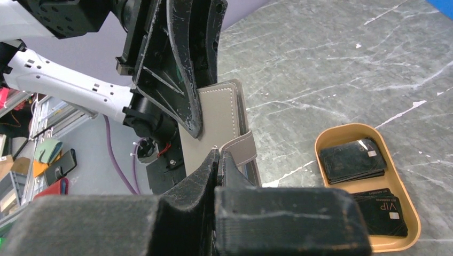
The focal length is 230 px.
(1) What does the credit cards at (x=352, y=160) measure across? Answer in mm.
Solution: About 61 millimetres
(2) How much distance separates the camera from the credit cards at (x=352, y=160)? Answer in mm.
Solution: About 375 millimetres
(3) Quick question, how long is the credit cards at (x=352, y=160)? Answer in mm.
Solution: About 87 millimetres
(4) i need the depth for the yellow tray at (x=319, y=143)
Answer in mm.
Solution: About 402 millimetres
